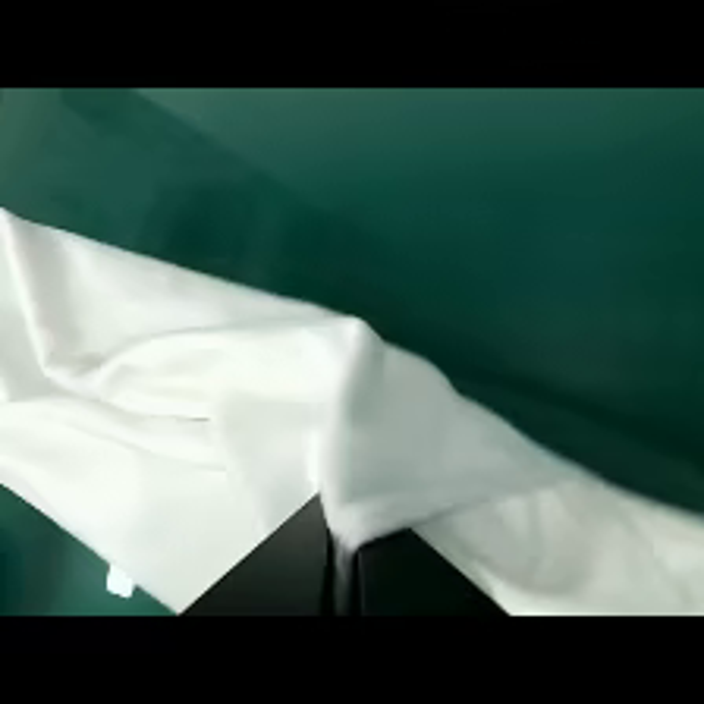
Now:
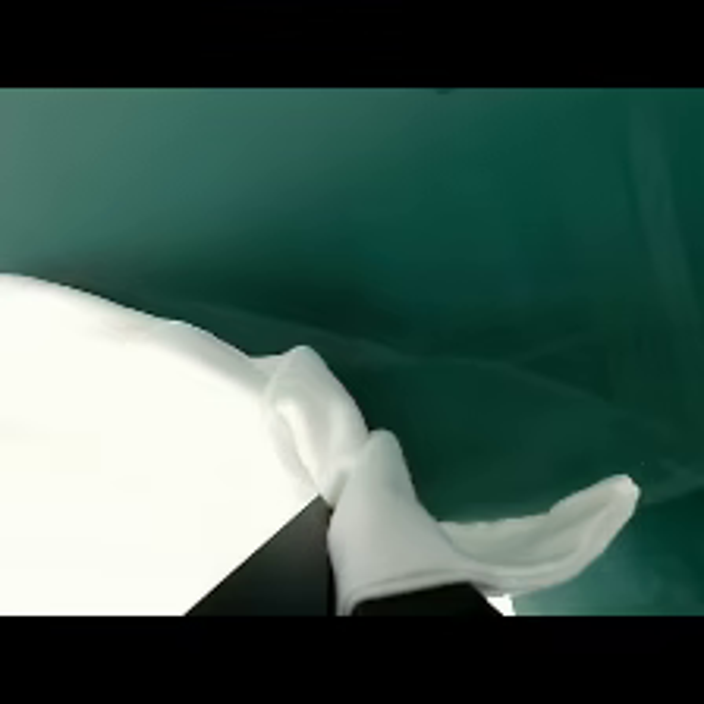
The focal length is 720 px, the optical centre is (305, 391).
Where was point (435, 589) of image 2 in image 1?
on the gripper
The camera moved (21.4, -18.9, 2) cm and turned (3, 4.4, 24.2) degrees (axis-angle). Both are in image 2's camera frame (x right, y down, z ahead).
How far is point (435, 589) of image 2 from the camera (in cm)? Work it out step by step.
In image 1: it moves with the camera, so can't triangulate
Depth ≈ 13.2 cm
